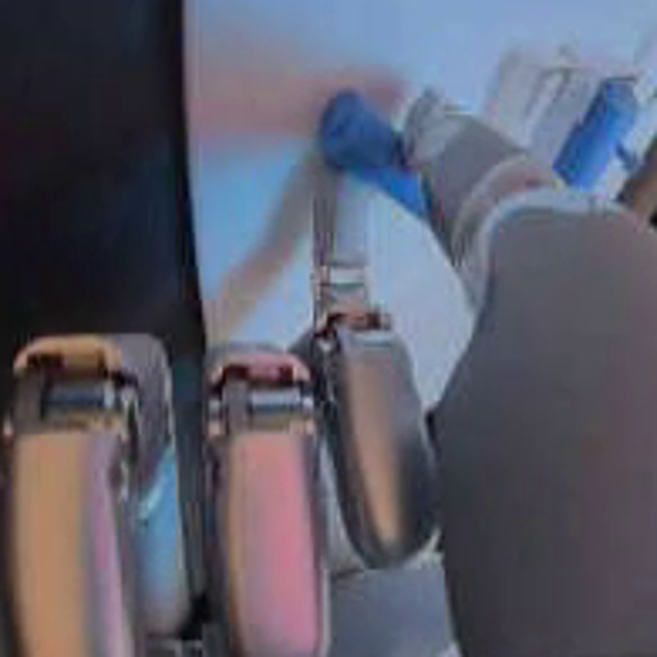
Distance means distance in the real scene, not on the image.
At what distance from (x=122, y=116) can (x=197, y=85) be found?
0.054 ft

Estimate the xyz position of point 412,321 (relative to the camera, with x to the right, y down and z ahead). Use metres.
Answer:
(0.044, -0.003, 0.237)

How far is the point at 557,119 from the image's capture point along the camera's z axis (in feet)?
0.511

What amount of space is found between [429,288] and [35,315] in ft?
0.572

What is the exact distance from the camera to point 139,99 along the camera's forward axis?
88 mm

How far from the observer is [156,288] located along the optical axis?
0.412 ft

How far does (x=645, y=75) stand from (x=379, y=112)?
0.652 feet

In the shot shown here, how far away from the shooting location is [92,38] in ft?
0.241

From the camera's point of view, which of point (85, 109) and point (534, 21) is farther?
point (534, 21)

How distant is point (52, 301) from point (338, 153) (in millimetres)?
80

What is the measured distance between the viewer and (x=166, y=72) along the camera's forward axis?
0.286ft

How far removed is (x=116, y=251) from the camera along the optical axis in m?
0.110

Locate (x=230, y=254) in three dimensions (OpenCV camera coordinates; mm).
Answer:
(-28, -17, 130)

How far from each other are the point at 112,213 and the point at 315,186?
0.188 ft

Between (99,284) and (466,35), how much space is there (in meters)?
0.117

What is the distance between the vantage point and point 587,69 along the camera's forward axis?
14.0cm

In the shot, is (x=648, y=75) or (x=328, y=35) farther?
(x=648, y=75)

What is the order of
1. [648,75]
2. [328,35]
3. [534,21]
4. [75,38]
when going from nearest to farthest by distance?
[75,38]
[328,35]
[534,21]
[648,75]

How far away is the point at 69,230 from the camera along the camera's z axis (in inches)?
3.83

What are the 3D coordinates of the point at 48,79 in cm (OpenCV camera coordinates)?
(-5.4, -3.5, 7.3)

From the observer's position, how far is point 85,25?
0.233 ft

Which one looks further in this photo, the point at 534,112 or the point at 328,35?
the point at 534,112

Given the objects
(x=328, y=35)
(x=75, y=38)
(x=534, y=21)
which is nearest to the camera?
(x=75, y=38)
